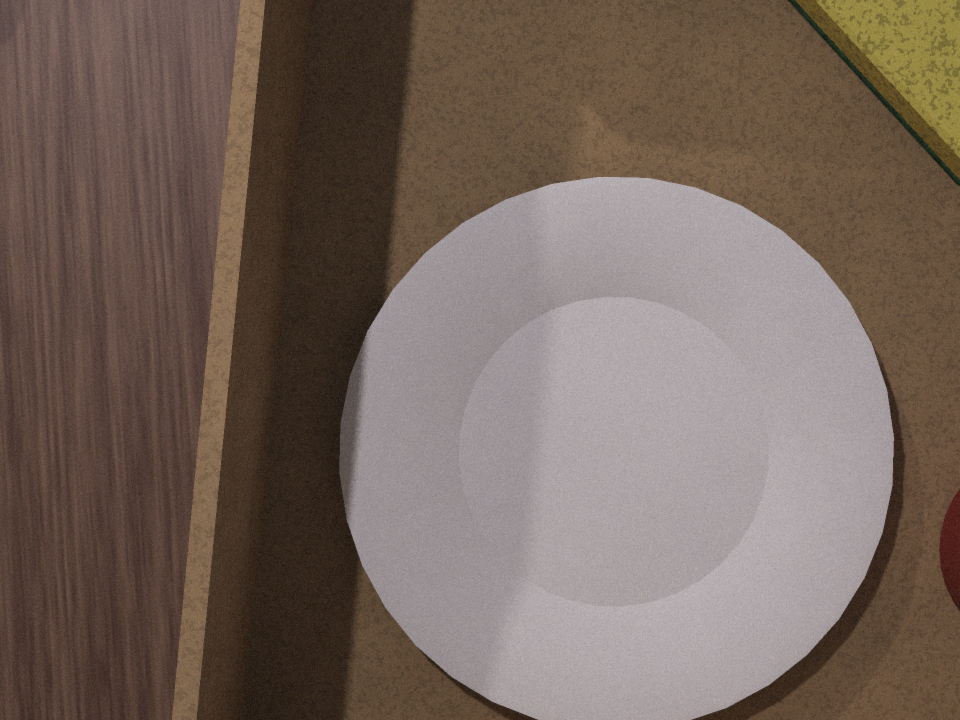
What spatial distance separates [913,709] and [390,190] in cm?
26.9

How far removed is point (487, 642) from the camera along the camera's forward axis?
1.956 ft

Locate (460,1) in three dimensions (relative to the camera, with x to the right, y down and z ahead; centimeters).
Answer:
(-0.7, -13.0, 60.3)

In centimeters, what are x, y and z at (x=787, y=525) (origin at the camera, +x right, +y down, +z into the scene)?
(11.1, 6.0, 59.9)

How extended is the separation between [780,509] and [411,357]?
0.144 meters

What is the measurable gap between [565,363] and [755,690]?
0.443 feet

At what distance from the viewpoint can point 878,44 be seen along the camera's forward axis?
0.574 meters

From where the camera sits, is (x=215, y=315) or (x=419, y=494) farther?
(x=419, y=494)

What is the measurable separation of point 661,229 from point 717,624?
0.143m

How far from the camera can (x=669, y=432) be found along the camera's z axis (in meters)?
0.603

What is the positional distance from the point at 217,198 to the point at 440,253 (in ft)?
0.283

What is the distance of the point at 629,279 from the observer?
0.599 metres

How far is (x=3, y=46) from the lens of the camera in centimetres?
60.6

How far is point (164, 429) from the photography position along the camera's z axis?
61.0 centimetres

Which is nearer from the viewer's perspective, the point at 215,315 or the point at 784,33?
the point at 215,315

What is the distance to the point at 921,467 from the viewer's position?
60.7 cm

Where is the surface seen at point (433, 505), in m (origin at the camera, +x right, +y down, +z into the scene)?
(-0.017, 0.052, 0.598)

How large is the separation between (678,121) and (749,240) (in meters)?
0.052

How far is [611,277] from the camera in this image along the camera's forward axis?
1.963ft

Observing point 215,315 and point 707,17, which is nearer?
point 215,315

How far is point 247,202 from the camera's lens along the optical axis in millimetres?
491
